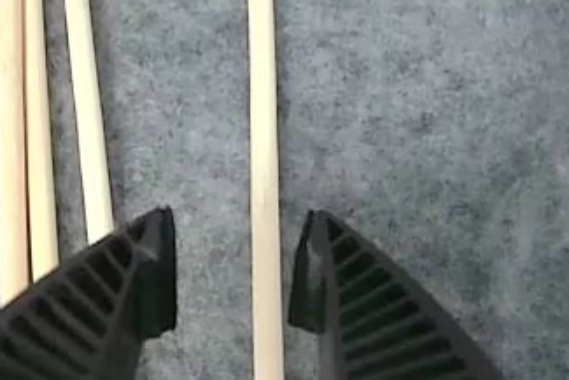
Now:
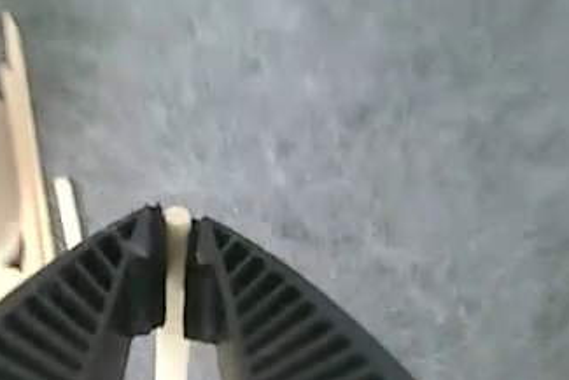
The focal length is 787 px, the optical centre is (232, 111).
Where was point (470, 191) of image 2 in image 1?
out of view
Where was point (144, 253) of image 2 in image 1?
on the gripper
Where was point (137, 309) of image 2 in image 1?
on the gripper
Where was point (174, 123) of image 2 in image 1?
out of view
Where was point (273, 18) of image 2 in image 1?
out of view
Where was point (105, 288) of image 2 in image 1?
on the gripper
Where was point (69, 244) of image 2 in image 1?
out of view
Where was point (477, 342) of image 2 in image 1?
out of view
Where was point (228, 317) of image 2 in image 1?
on the gripper
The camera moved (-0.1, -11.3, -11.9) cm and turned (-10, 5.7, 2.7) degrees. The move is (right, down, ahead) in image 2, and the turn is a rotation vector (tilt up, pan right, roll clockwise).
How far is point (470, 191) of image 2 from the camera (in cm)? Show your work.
Match in image 1: out of view, so can't triangulate
Estimated depth ≈ 29.2 cm
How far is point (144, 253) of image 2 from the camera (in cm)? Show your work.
Match in image 1: it moves with the camera, so can't triangulate
Estimated depth ≈ 12.0 cm
